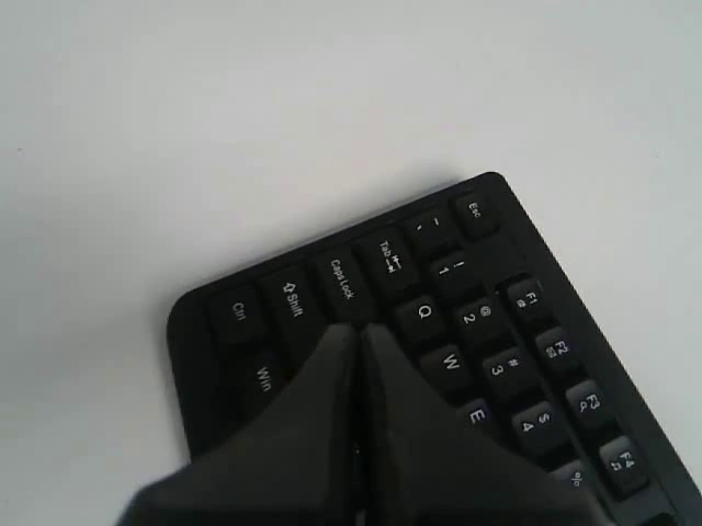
Input: How far from the camera would you say the spot at x=420, y=58 is? Tell me briefly.
Output: 0.254 m, roughly.
Input: I want to know how far the spot at x=606, y=238 is from the camera. Answer in a sentence.
Output: I'd estimate 0.223 m.
Input: Can you measure the spot at x=168, y=61 to the spot at x=644, y=73? Tell me briefly.
Output: approx 0.220 m
